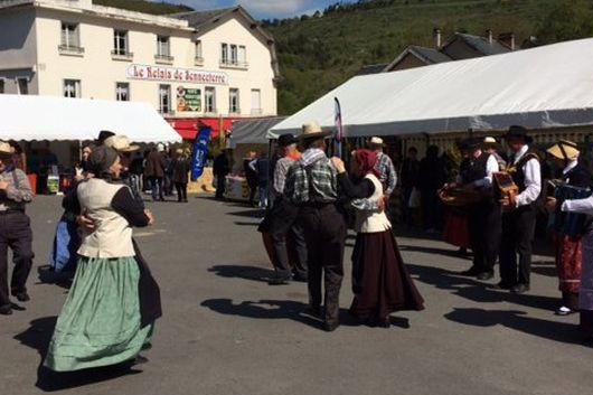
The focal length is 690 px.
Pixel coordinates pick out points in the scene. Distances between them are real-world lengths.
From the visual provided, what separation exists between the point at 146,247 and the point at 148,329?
691cm

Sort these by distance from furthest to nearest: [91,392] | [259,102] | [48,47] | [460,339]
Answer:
[259,102] → [48,47] → [460,339] → [91,392]

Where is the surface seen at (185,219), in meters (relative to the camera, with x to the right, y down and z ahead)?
(-2.66, 0.53, 16.55)

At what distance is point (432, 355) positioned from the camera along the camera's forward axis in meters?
5.67

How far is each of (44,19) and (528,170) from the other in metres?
32.7

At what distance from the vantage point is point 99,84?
3817 cm

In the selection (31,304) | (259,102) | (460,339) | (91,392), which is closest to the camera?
(91,392)

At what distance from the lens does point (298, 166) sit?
628 centimetres

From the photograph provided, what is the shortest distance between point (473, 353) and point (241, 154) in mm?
21768

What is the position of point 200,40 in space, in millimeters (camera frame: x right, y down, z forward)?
(-6052, -9909, 43688)

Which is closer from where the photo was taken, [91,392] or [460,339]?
[91,392]

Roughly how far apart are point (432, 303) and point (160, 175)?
16.1 meters

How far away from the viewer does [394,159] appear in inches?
607

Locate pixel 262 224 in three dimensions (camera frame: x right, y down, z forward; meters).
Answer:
(-0.43, 0.34, 8.81)

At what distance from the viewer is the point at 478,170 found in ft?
29.1

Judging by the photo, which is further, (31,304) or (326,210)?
(31,304)

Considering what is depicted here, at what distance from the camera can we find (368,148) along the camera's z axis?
8982 mm

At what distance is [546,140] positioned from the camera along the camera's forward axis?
14102mm

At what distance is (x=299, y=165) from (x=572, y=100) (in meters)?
5.95

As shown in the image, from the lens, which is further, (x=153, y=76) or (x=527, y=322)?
(x=153, y=76)

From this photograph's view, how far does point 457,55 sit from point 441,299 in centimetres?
3880

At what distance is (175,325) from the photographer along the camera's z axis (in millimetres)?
6647

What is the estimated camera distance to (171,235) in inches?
535
